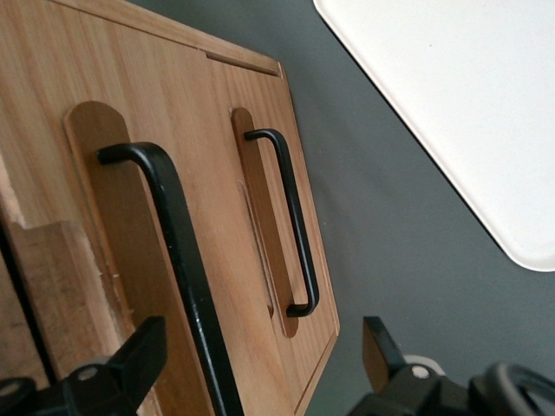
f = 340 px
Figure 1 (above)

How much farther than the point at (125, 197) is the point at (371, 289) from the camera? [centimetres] 25.9
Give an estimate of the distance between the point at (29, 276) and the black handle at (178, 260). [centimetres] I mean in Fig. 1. 5.4
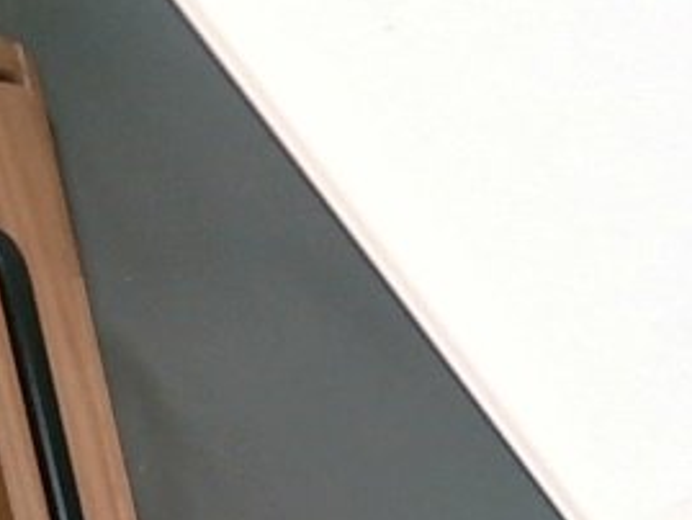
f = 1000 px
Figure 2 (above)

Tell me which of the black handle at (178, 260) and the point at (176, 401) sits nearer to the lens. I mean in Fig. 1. black handle at (178, 260)
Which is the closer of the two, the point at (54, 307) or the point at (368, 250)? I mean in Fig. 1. point at (54, 307)
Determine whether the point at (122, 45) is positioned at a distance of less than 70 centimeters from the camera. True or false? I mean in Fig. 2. True.
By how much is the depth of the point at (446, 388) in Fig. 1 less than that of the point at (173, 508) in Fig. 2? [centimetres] 35.7
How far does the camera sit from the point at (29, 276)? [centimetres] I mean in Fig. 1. 12.4
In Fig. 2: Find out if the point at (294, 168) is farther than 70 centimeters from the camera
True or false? False.
